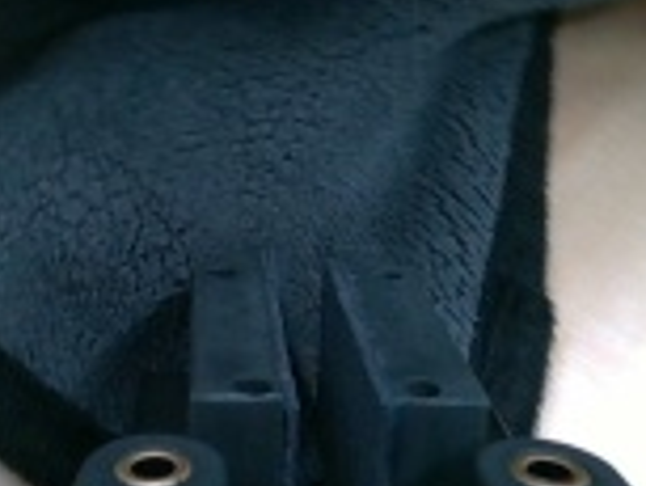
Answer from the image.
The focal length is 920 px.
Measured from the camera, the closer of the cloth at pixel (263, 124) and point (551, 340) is point (551, 340).
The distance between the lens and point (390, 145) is 16.3 cm.
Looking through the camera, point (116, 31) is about 16.6 cm away.
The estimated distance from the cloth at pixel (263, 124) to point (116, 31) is 3.5 cm.
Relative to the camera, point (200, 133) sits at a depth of 15.2 cm.
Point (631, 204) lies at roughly 17.1 cm from the camera.
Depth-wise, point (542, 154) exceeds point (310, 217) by 2.9 cm.
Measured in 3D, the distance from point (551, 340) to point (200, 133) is 6.4 cm.
